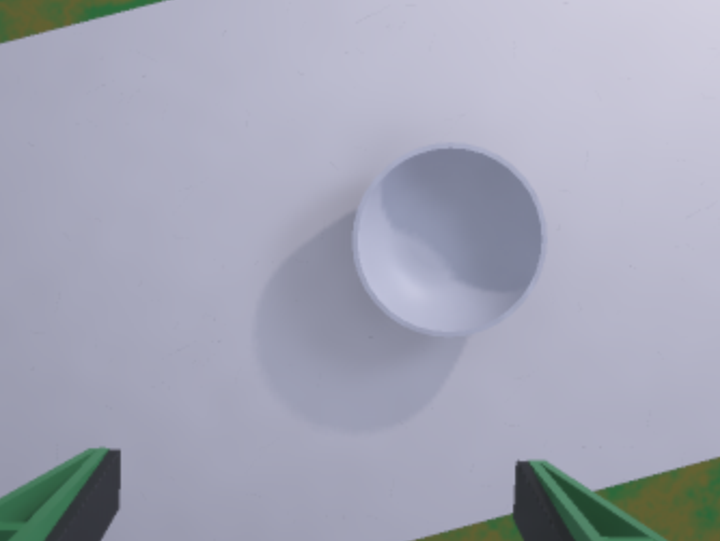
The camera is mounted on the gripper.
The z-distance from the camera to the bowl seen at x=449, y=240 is 40.6 cm.
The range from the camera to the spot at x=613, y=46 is 39.1 cm.
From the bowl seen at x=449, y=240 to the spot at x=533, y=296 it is 6.3 cm.
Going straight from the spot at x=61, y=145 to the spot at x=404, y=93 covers 20.5 cm.
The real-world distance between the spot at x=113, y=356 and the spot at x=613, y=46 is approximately 35.4 cm.
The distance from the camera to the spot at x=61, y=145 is 39.0 cm.
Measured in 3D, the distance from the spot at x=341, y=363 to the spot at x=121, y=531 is 16.9 cm.
